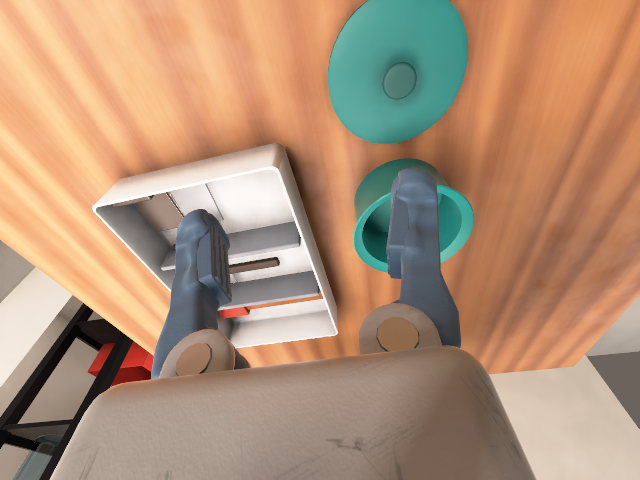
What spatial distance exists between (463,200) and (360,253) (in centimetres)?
10.5

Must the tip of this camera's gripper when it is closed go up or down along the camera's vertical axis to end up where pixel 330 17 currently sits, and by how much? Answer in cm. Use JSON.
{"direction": "up", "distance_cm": 14.9}

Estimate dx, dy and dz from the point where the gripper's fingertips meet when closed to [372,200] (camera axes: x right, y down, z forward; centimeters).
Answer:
(5.5, -2.3, 13.6)

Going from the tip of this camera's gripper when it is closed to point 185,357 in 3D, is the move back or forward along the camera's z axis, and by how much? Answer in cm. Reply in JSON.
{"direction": "back", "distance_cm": 5.1}

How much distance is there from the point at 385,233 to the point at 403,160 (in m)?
0.094

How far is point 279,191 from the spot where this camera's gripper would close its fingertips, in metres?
0.185

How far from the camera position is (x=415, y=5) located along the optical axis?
195 mm

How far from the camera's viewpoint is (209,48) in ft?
0.712

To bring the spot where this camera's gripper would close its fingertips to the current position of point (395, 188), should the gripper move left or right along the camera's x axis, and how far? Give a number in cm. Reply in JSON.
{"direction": "right", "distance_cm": 3.5}

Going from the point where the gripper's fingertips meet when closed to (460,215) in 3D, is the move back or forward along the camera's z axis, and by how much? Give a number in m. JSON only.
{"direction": "forward", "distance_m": 0.141}

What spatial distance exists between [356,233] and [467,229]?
0.105 m

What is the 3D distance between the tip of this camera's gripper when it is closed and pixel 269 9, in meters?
0.174

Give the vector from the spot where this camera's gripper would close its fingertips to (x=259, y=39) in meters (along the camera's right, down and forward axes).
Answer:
(-0.039, -0.139, 0.091)

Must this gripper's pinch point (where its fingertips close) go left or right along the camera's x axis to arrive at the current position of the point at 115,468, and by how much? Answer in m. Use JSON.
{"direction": "left", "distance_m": 0.024}

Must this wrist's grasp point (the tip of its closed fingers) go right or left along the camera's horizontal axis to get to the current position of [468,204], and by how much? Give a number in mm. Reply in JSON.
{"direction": "right", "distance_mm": 136}

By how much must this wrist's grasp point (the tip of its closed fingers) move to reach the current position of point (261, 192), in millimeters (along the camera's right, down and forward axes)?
(-56, -37, 178)

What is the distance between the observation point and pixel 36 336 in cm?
85.2

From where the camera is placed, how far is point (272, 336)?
433 mm

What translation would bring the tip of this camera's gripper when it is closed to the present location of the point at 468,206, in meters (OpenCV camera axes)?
(0.137, -0.016, 0.125)

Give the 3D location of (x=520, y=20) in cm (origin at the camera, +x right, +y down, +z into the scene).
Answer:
(14.8, -16.2, 20.7)
